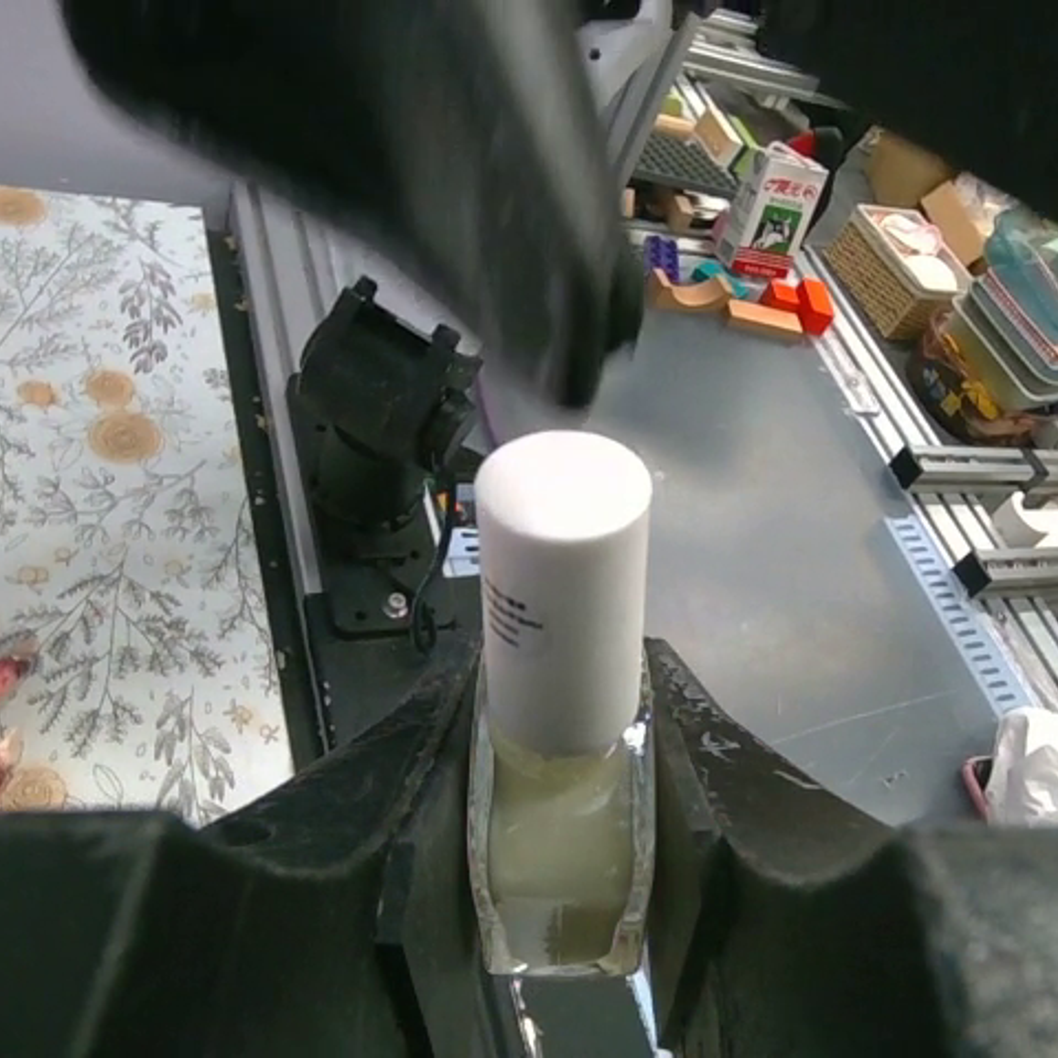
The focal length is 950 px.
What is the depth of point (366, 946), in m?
0.06
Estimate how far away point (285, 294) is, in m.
0.67
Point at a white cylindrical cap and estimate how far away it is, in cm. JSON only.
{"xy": [563, 483], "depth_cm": 8.2}
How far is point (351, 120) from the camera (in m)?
0.09
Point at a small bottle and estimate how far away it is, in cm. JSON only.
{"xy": [563, 821], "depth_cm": 10.0}
